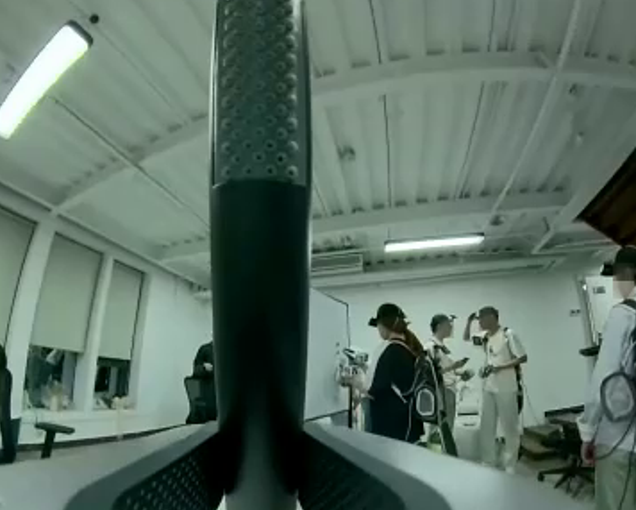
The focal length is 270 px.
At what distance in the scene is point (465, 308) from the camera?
370.1 centimetres

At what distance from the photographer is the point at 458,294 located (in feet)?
12.467

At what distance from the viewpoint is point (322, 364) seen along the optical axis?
1680 millimetres

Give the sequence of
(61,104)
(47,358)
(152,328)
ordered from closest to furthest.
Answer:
1. (61,104)
2. (47,358)
3. (152,328)

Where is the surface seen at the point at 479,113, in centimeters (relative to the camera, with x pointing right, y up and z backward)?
(123.2, 107.2, -187.6)

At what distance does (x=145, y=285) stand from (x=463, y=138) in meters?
4.215

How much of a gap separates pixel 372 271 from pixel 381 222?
116.3 cm

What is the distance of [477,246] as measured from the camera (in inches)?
145.37

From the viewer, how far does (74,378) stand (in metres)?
2.207

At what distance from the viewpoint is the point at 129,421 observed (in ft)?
8.493

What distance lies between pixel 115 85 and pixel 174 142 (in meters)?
0.588

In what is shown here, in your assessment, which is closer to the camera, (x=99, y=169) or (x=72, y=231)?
(x=99, y=169)

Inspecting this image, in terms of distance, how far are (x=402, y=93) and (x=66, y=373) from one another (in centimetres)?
429.6

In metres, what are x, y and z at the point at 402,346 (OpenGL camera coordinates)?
(0.515, -0.525, -1.541)

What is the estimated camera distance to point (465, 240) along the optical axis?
2.918 metres

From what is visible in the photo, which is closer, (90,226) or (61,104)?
(61,104)

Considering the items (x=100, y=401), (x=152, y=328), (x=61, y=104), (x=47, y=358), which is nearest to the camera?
(x=61, y=104)

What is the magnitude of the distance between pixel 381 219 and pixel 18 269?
13.133ft

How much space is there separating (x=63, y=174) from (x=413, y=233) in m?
4.069

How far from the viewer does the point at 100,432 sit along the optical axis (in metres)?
2.157

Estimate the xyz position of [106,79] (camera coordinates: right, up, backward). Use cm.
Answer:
(-132.6, 123.9, -133.1)

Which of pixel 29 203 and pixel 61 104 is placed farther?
pixel 29 203

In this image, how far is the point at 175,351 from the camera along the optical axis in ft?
12.011
